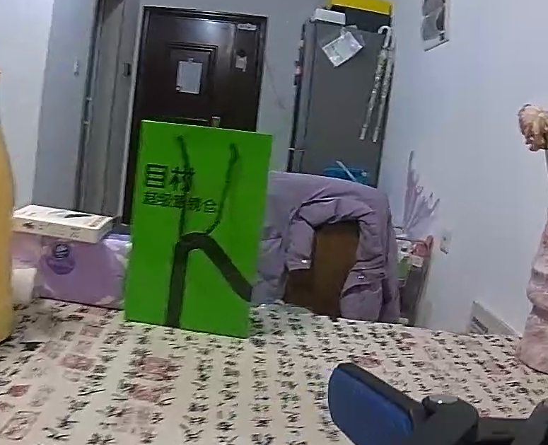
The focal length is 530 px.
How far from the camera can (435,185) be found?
7.821ft

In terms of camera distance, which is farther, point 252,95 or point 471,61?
point 252,95

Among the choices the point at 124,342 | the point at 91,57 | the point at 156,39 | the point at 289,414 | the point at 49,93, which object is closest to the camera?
the point at 289,414

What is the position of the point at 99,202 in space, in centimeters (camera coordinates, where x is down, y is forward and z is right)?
(-18.0, 446.9, -152.8)

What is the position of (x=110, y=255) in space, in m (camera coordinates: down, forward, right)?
(0.047, 0.723, -0.230)

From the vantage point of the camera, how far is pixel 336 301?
1406mm

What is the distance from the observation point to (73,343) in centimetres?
59.7

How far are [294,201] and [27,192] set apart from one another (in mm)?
1987

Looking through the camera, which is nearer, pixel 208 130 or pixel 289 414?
pixel 289 414

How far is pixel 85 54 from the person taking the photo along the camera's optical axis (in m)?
3.42

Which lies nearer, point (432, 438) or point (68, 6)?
point (432, 438)

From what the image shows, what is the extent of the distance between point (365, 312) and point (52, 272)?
2.982 ft

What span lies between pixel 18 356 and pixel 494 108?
182.1cm

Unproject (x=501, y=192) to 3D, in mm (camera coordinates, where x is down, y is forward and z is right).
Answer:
(-108, 1745, 812)

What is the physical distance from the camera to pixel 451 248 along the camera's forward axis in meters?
2.11

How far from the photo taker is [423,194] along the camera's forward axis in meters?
2.54

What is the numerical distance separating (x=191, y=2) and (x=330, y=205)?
163.24 inches

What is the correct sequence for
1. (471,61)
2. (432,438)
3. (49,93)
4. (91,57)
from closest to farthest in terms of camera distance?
(432,438)
(471,61)
(49,93)
(91,57)

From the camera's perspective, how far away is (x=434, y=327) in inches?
84.03

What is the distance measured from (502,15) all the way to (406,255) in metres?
1.07

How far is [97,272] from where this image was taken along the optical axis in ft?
2.38

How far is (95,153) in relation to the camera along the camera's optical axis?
4244mm

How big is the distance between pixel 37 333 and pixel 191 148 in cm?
31.1
